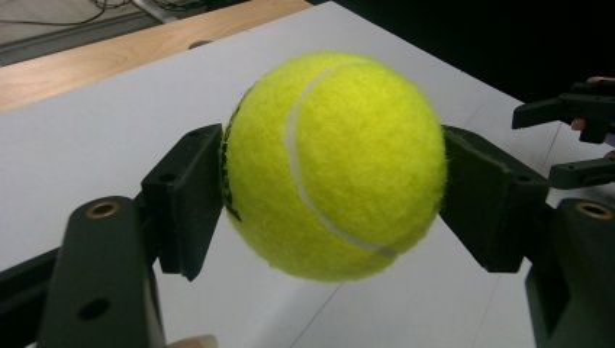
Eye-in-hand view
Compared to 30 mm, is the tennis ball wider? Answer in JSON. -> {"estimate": true}
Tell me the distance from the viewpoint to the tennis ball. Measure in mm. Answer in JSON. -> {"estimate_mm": 78}
